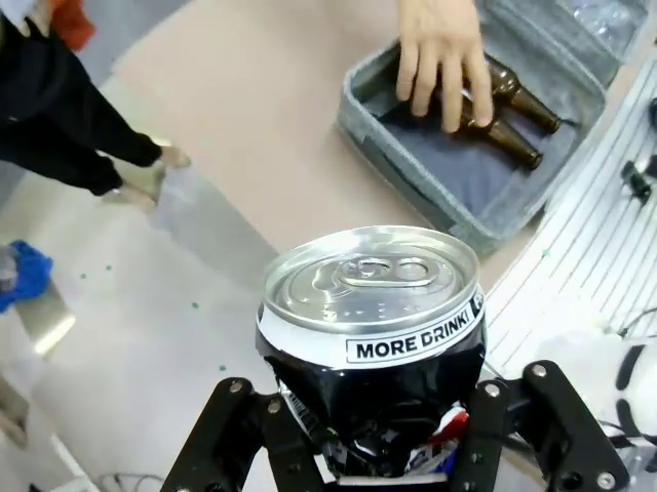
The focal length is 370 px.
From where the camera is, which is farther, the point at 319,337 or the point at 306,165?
the point at 306,165

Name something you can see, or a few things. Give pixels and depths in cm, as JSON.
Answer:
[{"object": "dark crushed can", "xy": [374, 338], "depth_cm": 9.0}]

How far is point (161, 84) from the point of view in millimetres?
441

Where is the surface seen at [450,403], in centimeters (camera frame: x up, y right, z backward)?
(-4.5, 3.6, -9.9)

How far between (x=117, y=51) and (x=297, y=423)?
6.814 ft

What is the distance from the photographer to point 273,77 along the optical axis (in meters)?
0.438

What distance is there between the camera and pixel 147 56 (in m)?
0.451

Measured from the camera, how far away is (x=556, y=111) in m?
0.413

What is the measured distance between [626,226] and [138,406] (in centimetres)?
151.9

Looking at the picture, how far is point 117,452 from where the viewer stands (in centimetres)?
114.8

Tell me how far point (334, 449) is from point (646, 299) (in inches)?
21.94

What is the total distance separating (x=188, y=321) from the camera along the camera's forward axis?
1.263m

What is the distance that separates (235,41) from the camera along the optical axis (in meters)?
0.451

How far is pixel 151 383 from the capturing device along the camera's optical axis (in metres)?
1.213

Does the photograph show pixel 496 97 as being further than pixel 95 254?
No

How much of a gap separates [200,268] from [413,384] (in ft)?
4.283

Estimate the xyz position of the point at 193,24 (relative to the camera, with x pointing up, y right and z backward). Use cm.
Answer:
(34.2, -20.3, -46.1)

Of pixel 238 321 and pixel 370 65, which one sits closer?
pixel 370 65
